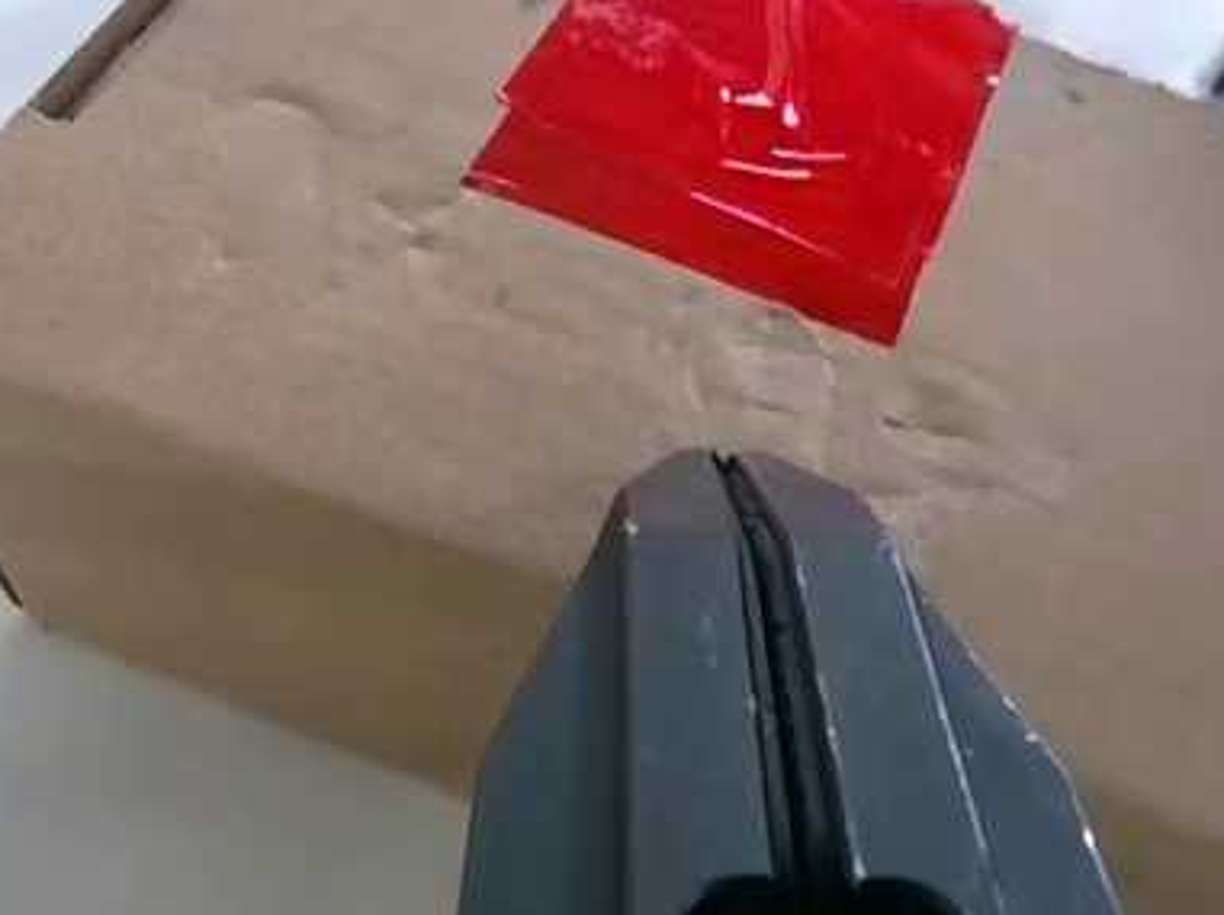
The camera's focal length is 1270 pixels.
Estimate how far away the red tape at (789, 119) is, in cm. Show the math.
Physical size ≈ 5.1 cm
Edge pixels: (552, 27), (959, 185)
Apparent size = sqrt((959 - 552)^2 + (185 - 27)^2) = 437 px
Depth = focal length * physical size / apparent size = 1270 * 5.1 / 437 = 14.8 cm
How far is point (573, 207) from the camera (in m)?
0.13
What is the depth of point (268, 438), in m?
0.11
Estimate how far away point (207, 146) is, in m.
0.13
